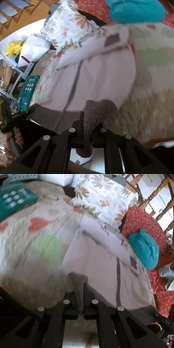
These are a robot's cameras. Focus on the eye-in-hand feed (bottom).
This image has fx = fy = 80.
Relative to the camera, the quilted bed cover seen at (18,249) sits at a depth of 15 cm.
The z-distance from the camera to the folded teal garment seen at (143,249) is 54 cm.
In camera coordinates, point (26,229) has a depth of 18 cm.
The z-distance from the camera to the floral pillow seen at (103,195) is 43 cm.
